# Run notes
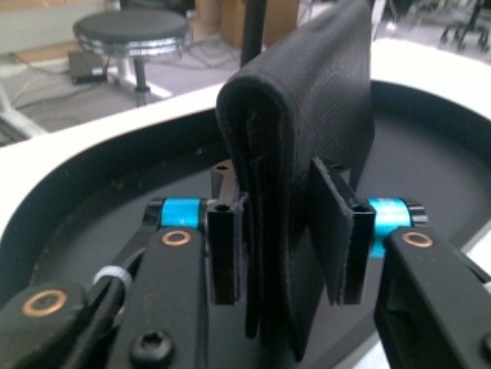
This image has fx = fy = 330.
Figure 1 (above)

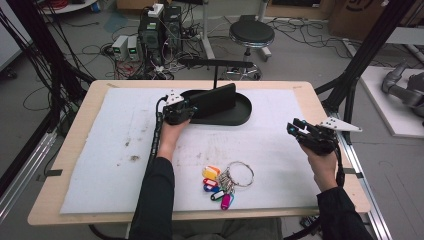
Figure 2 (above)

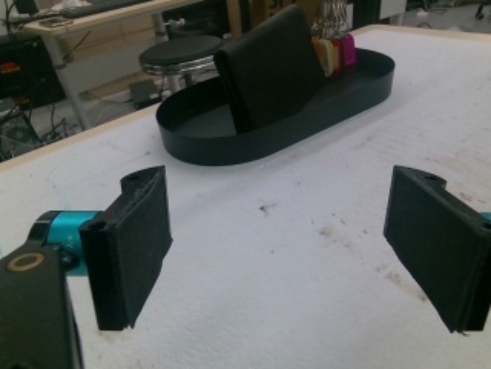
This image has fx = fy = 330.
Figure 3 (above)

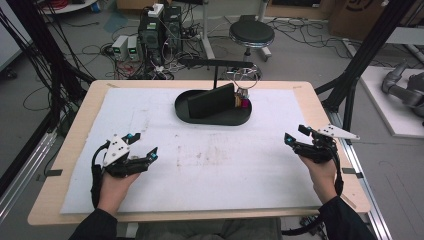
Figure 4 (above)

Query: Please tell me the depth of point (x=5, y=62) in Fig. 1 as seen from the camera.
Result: About 76.3 inches.
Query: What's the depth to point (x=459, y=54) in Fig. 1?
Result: About 102.6 inches.
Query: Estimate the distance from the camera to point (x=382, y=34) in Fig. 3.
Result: About 23.7 inches.
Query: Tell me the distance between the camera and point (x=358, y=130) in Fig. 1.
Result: About 7.5 inches.
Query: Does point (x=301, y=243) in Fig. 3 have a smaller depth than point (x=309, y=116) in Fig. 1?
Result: No.
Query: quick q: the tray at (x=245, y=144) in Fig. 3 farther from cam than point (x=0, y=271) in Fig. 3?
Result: Yes.
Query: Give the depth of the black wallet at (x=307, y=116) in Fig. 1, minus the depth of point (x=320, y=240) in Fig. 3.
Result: -5.0 inches.
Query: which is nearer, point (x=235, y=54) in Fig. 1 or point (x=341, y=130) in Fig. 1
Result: Point (x=341, y=130) in Fig. 1.
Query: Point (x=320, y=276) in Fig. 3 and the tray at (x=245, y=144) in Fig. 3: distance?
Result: About 5.5 inches.
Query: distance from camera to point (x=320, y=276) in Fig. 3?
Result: About 7.8 inches.
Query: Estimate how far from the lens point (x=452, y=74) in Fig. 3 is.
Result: About 16.3 inches.
